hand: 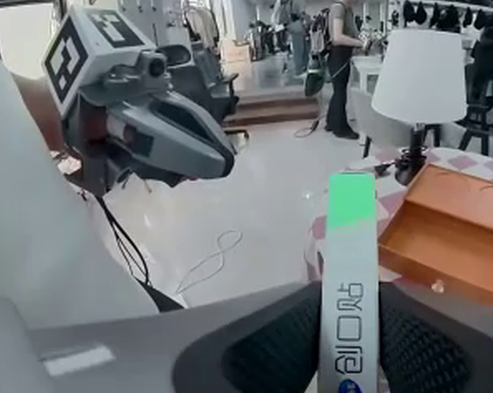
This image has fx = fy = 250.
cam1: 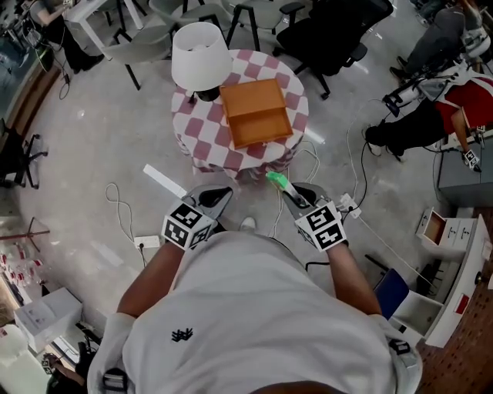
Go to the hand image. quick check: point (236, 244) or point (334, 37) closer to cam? Point (236, 244).
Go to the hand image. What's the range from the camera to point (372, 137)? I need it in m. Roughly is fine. 1.2 m from the camera.
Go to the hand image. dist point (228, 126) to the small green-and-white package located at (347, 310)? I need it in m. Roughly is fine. About 3.4 m.
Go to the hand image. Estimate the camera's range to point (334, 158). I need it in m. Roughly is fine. Roughly 2.2 m.
